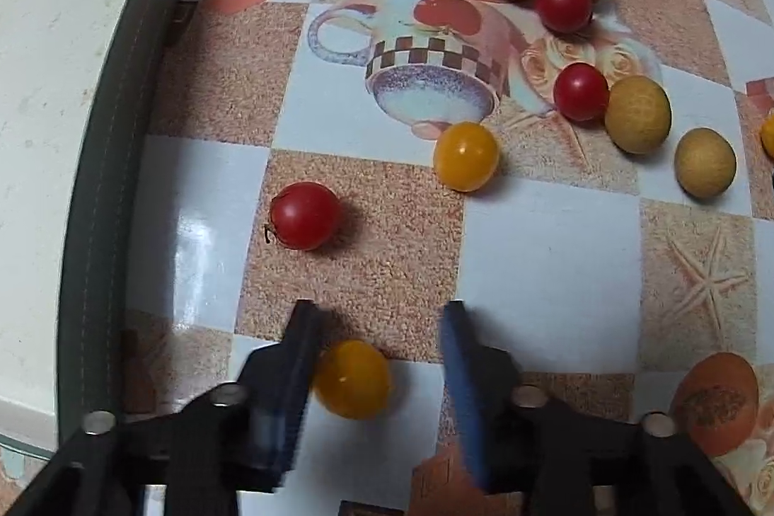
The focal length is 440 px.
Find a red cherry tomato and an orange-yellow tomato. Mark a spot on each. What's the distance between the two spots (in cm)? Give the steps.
Red cherry tomato: at (306, 211), depth ≈ 12.0 cm
Orange-yellow tomato: at (468, 153), depth ≈ 12.4 cm
Offset across the image ≈ 4.9 cm
Depth offset = 12.4 - 12.0 = 0.4 cm
Straight-line distance = sqrt(offset across the image^2 + depth offset^2) = sqrt(4.9^2 + 0.4^2) = 4.9 cm
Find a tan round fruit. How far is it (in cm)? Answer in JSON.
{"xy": [703, 156], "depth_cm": 12.1}
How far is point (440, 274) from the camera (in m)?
0.13
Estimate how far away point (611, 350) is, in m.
0.12
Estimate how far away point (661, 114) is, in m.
0.12
